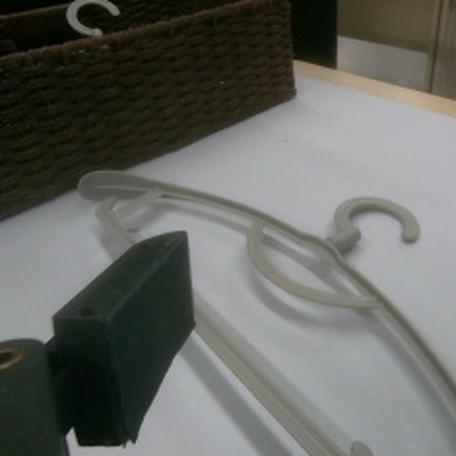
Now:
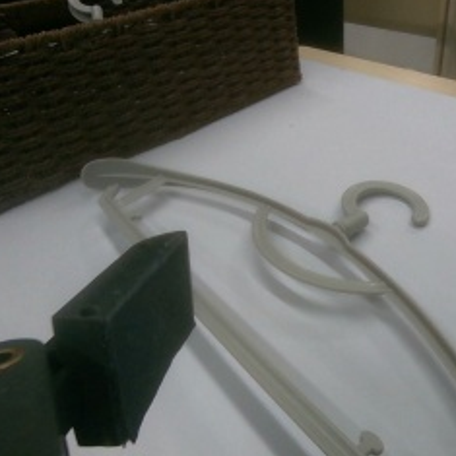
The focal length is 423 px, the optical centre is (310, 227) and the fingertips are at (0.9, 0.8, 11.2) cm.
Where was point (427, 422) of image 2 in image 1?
[416, 433]
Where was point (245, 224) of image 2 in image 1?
[240, 237]
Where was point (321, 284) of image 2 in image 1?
[314, 298]
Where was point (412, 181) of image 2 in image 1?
[403, 197]
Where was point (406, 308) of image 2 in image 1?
[396, 323]
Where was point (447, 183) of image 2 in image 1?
[437, 200]
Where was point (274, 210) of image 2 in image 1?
[269, 224]
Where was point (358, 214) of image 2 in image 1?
[350, 229]
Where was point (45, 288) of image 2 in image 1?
[42, 297]
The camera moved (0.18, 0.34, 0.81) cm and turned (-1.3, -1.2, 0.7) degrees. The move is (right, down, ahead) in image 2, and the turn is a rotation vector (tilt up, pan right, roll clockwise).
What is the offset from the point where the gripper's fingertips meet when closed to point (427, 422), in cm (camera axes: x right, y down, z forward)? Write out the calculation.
Same point in image 1: (416, 433)
Lens distortion: small
With the camera's turn undone = (416, 433) rotated by (1.3, 1.2, -0.7) degrees = (427, 421)
Disparity in y = 421 − 422 = -1 px, too small to triangulate
Depth ≈ 19.1 cm
Right of the camera = (x − centre x) × depth ÷ focal length = (427 − 310) × 19.1 ÷ 423 = 5.3 cm
Down from the camera = (y − centre y) × depth ÷ focal length = (422 − 227) × 19.1 ÷ 423 = 8.8 cm
From the fingertips = (right, down, depth) − fingertips = (5.3, 8.8, 19.1) − (0.9, 0.8, 11.2) = (4.4, 8.0, 7.9) cm
Between the fingers? no
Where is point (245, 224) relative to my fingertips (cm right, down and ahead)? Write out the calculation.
Same point in image 1: (240, 237)
Lens distortion: small
With the camera's turn undone = (240, 237) rotated by (1.3, 1.2, -0.7) degrees = (249, 228)
Disparity in x = 249 − 245 = 4 px, too small to triangulate
Depth ≈ 31.6 cm
Right of the camera = (x − centre x) × depth ÷ focal length = (245 − 310) × 31.6 ÷ 423 = -4.9 cm
Down from the camera = (y − centre y) × depth ÷ focal length = (224 − 227) × 31.6 ÷ 423 = -0.2 cm
From the fingertips = (right, down, depth) − fingertips = (-4.9, -0.2, 31.6) − (0.9, 0.8, 11.2) = (-5.8, -1.0, 20.4) cm
Between the fingers? no
